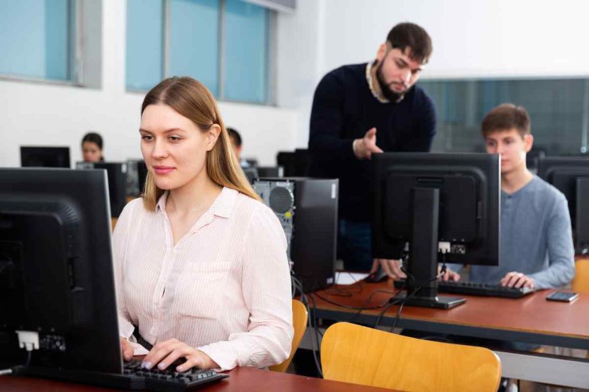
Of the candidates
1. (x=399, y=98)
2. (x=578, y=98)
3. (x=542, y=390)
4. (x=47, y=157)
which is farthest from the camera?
(x=578, y=98)

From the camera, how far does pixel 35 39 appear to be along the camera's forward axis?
6.47 metres

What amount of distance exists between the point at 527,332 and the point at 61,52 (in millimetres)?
5542

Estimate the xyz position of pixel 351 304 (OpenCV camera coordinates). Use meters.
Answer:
(0.18, 0.34, 2.53)

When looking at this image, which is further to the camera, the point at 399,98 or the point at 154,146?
the point at 399,98

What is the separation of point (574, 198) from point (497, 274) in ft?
2.31

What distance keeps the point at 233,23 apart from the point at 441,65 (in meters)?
2.35

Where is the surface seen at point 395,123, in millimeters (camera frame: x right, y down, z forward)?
(413, -295, 3266)

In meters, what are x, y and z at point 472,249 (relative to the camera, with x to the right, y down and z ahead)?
(0.57, 0.17, 2.56)

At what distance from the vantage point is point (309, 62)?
31.0 ft

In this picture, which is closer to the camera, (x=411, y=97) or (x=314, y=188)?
(x=314, y=188)

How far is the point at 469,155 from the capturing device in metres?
2.52

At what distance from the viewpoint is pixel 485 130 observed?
3.08m

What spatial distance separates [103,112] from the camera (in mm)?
6848

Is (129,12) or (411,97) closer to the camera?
(411,97)

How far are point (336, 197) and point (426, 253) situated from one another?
0.47m

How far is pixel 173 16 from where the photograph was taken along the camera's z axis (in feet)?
26.2

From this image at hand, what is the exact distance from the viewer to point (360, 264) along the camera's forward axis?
322cm

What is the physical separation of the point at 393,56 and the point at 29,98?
13.1 feet

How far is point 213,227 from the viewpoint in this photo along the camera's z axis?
1842 mm

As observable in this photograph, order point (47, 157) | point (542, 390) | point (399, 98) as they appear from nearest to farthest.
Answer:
point (542, 390) < point (399, 98) < point (47, 157)

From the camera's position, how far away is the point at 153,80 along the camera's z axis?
7.78 meters

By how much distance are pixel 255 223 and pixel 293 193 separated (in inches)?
34.8
